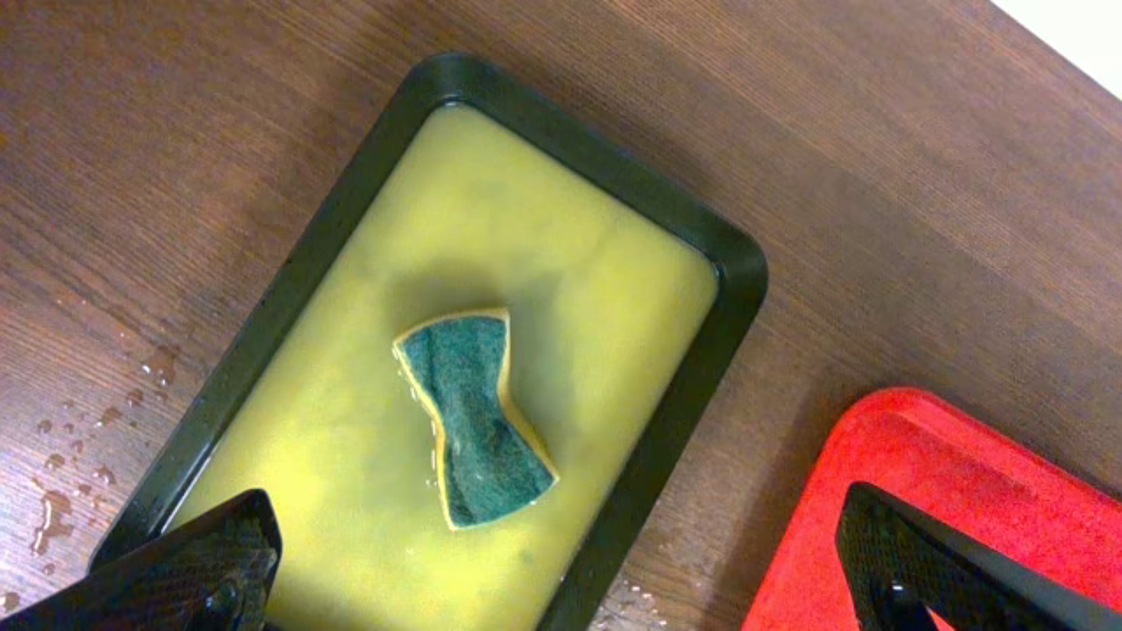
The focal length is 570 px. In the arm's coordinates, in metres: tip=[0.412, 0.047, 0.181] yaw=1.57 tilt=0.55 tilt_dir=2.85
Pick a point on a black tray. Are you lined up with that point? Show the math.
Black tray: at (453, 77)
Going straight down, the gripper lands at: (497, 419)
Error right in the image ≈ -0.024 m
Error up in the image ≈ 0.155 m
Image right, in the arm's axes = (cos(yaw), sin(yaw)) = (cos(1.57), sin(1.57)) = (0.001, 1.000)
Image up, in the arm's axes = (-sin(yaw), cos(yaw)) = (-1.000, 0.001)
Move = error right × image right + error up × image up = -0.024 × (0.001, 1.000) + 0.155 × (-1.000, 0.001) = (-0.155, -0.024) m
New position = tip + move = (0.412, 0.047) + (-0.155, -0.024) = (0.257, 0.023) m
Distance to move = √((-0.155)² + (-0.024)²) = 0.157 m
Lined up (within 0.02 m)? 0.157 ≥ 0.02, so no
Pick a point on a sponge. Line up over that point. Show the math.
Sponge: at (497, 472)
Going straight down, the gripper lands at: (497, 419)
Error right in the image ≈ 0.000 m
Error up in the image ≈ -0.023 m
Image right, in the arm's axes = (cos(yaw), sin(yaw)) = (cos(1.57), sin(1.57)) = (0.001, 1.000)
Image up, in the arm's axes = (-sin(yaw), cos(yaw)) = (-1.000, 0.001)
Move = error right × image right + error up × image up = 0.000 × (0.001, 1.000) + (-0.023) × (-1.000, 0.001) = (0.023, 0.000) m
New position = tip + move = (0.412, 0.047) + (0.023, 0.000) = (0.435, 0.047) m
Distance to move = √(0.023² + 0.000²) = 0.023 m
Lined up already (within 0.02 m)? 0.023 ≥ 0.02, so no
